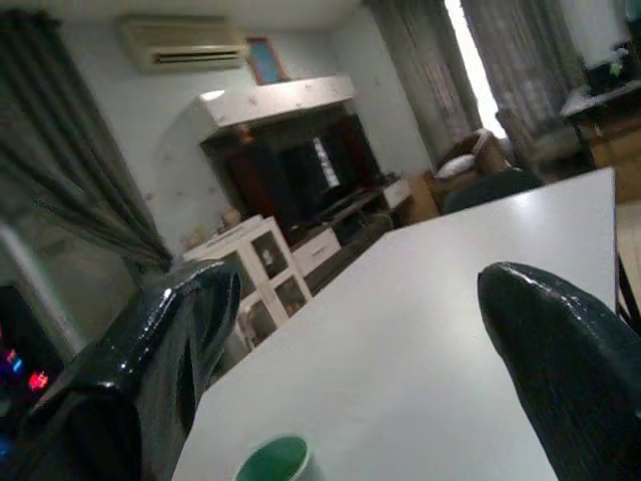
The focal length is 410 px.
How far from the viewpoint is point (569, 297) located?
7.5cm

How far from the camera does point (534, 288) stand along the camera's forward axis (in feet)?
0.269

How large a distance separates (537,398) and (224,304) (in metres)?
0.070

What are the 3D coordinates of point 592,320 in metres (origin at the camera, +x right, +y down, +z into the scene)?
(0.046, 0.014, 0.069)

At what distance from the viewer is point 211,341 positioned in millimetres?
90

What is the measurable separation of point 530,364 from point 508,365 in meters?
0.012

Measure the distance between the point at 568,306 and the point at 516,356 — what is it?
0.021m

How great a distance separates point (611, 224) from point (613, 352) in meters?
0.824

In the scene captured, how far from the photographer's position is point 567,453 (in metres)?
0.072

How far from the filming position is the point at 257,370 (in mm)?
811

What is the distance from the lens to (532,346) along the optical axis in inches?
3.23

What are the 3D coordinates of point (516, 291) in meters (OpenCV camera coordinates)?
(0.042, 0.011, 0.088)

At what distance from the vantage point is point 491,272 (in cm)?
9.9

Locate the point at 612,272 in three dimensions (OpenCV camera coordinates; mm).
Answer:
(417, 45, 579)

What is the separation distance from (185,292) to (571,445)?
75 millimetres

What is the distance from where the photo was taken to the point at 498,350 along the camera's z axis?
9.9 cm

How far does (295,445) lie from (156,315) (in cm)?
38.2

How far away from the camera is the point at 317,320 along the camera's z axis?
0.919 metres
